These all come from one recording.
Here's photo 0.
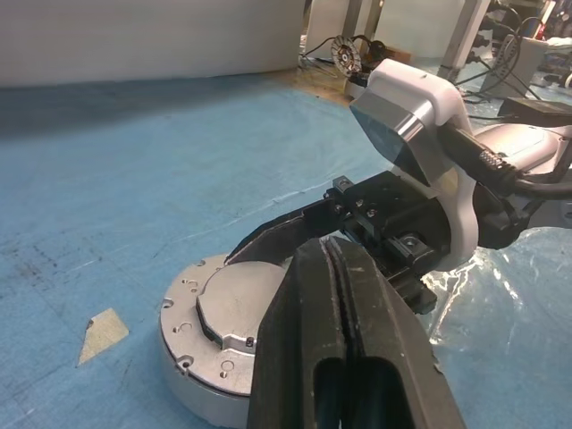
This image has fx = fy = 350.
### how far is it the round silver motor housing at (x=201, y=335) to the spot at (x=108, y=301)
9.1 centimeters.

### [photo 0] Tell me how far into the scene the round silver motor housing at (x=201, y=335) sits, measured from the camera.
15.9 centimeters.

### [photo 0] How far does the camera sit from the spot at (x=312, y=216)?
20.4 centimeters.

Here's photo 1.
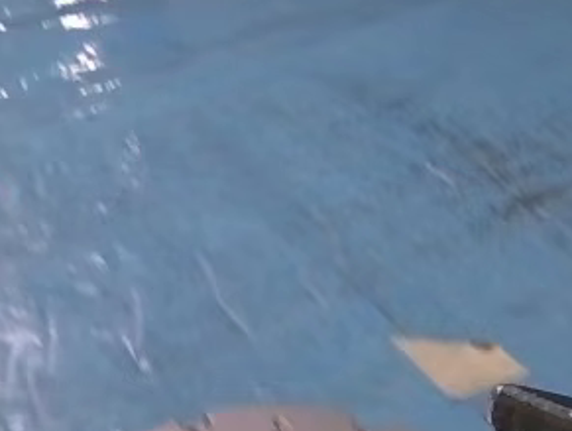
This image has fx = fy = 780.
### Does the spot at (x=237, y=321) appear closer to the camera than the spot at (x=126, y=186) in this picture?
Yes.

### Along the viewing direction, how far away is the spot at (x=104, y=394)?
21.1 centimeters.

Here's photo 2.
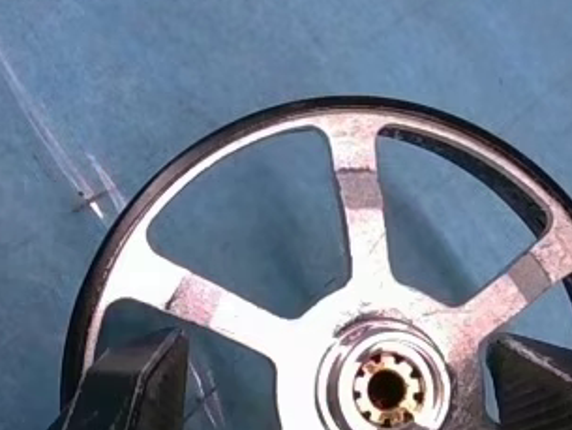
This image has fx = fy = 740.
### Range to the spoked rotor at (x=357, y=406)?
10.1 centimeters.

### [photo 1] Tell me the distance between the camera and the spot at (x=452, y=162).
30.9 centimeters.

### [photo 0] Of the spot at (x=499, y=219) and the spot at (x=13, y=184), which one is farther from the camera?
The spot at (x=13, y=184).

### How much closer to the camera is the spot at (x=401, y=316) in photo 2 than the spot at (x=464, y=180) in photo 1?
19.3 centimeters.

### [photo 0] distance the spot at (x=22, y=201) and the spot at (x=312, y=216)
24.3 centimeters.

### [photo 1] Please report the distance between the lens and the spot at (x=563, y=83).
35.6 centimeters.

